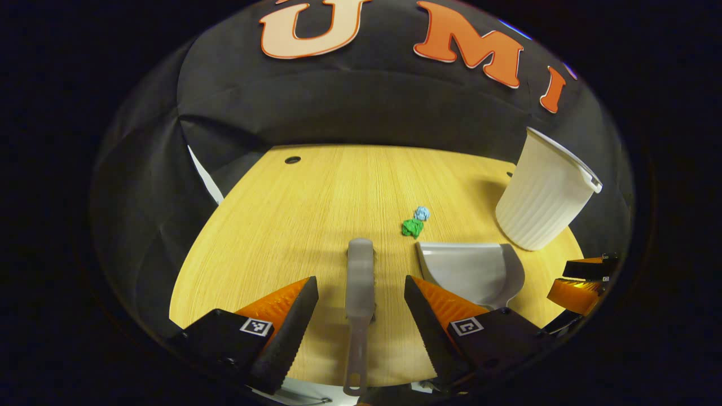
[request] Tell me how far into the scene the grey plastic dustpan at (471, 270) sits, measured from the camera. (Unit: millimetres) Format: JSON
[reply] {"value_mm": 202}
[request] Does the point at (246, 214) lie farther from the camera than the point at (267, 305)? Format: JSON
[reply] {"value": true}
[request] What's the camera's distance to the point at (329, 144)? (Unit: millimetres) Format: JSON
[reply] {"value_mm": 518}
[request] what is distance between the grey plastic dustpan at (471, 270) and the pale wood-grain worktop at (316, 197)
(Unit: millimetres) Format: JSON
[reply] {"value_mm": 290}
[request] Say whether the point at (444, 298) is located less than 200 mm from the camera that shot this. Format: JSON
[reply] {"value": true}
